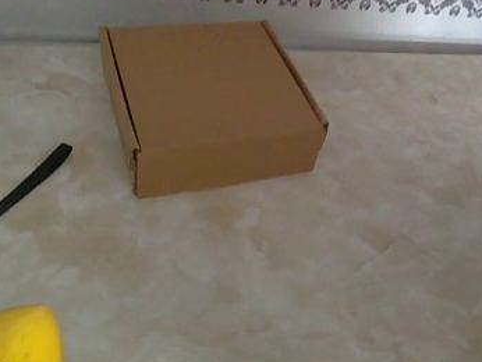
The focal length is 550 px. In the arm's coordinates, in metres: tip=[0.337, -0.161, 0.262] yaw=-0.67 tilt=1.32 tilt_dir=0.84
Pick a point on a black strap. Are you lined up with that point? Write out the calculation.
Black strap: at (4, 209)
Going straight down, the gripper lands: below the image
Error right in the image: about -0.156 m
Error up in the image: about 0.205 m
Image right, in the arm's axes = (cos(yaw), sin(yaw)) = (cos(-0.67), sin(-0.67)) = (0.784, -0.621)
Image up, in the arm's axes = (-sin(yaw), cos(yaw)) = (0.621, 0.784)
Move = error right * image right + error up * image up = -0.156 * (0.784, -0.621) + 0.205 * (0.621, 0.784) = (0.005, 0.258) m
Target = tip + move = (0.337, -0.161) + (0.005, 0.258) = (0.342, 0.097) m
Distance to move = sqrt(0.005^2 + 0.258^2) = 0.258 m
Lined up (within 0.02 m)? 0.258 >= 0.02, so no
